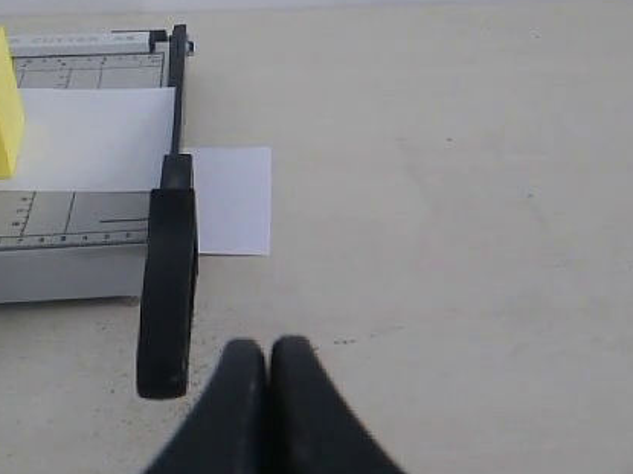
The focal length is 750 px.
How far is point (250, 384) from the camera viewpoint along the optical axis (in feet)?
0.326

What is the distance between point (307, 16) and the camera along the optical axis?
647 mm

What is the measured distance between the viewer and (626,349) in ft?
1.186

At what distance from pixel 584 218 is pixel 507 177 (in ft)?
0.170

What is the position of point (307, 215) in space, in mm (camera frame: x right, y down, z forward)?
(-5, -12, 431)

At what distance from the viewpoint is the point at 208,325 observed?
14.35 inches

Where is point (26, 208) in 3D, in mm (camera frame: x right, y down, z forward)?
(-145, -14, 369)

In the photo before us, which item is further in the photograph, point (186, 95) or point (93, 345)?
point (186, 95)

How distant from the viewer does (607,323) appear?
1.226 ft

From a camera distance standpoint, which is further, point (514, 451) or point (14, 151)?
point (14, 151)

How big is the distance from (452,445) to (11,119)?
0.896 ft

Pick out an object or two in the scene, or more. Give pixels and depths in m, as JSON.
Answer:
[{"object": "handle", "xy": [168, 299], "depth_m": 0.276}]

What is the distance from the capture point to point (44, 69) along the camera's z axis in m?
0.482

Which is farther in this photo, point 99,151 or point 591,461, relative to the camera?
point 99,151

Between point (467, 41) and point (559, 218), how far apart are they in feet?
0.753

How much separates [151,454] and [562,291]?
0.215 m

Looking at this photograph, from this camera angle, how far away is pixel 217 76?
558 millimetres

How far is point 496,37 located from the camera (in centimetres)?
61.7
